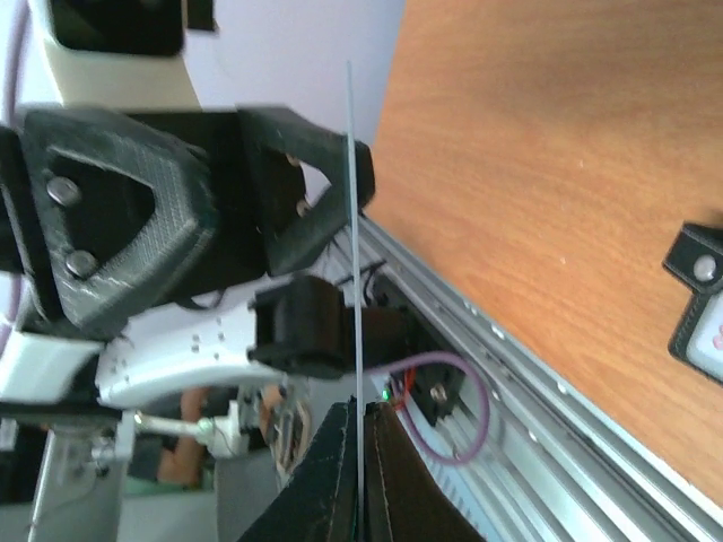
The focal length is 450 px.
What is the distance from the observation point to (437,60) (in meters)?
0.458

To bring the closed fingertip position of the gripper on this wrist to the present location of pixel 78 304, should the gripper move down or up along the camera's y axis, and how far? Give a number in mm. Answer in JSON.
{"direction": "up", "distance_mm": 23}

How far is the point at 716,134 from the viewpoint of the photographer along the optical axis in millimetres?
203

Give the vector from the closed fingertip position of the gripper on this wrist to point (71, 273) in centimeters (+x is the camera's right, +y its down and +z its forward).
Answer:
(-8.3, -3.2, 3.1)

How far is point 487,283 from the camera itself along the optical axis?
1.150 feet

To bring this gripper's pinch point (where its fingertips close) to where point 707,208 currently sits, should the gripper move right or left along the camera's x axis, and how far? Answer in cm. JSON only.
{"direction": "right", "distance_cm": 16.2}

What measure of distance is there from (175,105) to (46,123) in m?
0.056

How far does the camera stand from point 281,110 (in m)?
0.165

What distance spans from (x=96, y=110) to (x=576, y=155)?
0.264 meters

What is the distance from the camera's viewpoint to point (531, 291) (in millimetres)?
306

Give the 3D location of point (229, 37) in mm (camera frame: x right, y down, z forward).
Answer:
(-169, -303, 581)

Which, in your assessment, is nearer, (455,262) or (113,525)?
(455,262)

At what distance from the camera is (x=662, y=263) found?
202 millimetres

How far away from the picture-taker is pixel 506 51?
353mm

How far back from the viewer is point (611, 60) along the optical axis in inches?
10.23

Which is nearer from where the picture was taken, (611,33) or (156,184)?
(156,184)

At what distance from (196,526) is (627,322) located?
2.645 meters

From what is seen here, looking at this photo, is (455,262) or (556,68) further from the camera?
(455,262)

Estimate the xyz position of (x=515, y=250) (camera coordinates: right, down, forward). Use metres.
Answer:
(0.115, -0.013, 0.324)

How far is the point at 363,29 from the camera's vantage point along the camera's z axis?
622mm

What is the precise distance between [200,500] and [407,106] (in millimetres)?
2534

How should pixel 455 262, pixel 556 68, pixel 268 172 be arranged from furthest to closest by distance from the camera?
pixel 455 262
pixel 556 68
pixel 268 172

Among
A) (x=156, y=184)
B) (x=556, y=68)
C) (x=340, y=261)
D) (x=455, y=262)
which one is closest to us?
(x=156, y=184)

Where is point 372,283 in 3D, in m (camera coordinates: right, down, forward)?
(0.017, 0.019, 0.537)

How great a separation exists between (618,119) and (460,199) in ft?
0.518

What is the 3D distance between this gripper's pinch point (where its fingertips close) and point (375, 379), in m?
0.404

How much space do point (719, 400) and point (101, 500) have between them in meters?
0.926
